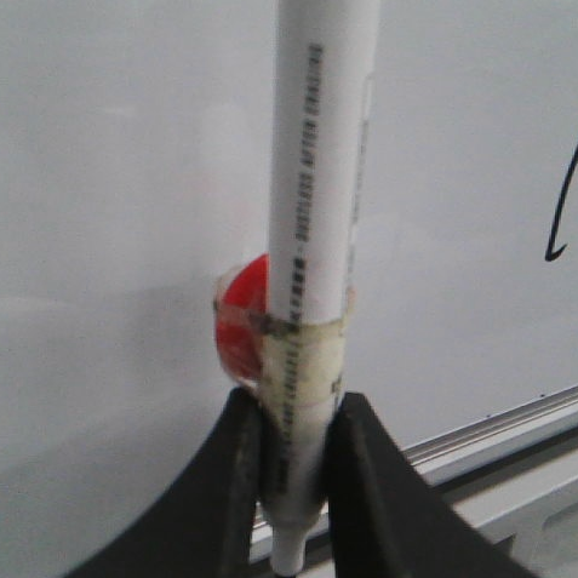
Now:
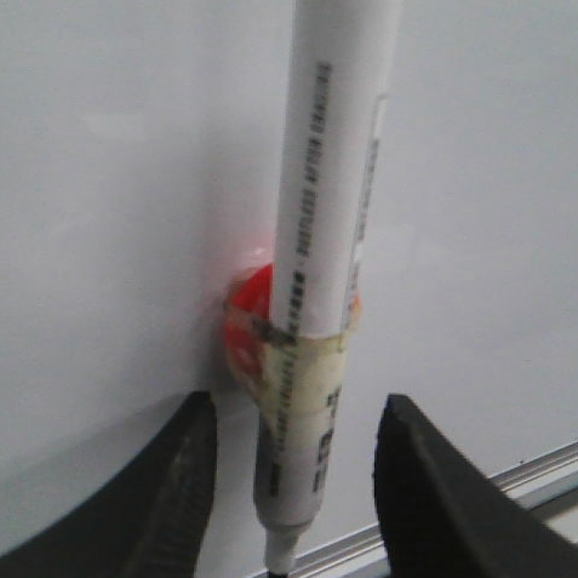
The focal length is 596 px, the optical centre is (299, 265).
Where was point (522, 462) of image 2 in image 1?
[490, 416]
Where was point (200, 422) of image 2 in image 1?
on the gripper
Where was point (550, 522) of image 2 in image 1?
[519, 477]
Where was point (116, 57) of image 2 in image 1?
[123, 45]
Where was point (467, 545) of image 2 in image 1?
on the gripper
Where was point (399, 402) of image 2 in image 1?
on the gripper
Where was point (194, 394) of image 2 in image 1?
on the gripper
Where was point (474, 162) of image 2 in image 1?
[434, 139]
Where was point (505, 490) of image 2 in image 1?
[474, 442]
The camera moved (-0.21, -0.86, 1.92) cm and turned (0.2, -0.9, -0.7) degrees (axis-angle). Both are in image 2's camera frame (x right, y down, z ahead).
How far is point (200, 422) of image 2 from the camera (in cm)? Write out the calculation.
In image 1: it moves with the camera, so can't triangulate
Depth ≈ 9.7 cm
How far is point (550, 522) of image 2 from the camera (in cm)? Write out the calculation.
In image 1: (519, 477)
Lens distortion: small
Without the rotation = (519, 477) rotated by (-0.2, 0.9, 0.7) degrees = (527, 483)
Shift in y = 483 - 522 = -39 px
Pixels from centre = 483 - 265 = 218 px
Depth = (focal length · move down - pixels from centre · move ahead) / shift = (596 · (-0.86) - 218 · 1.92) / (-39) = (-512.56 - 418.56) / (-39) = -931.12 / (-39) = 23.9 cm
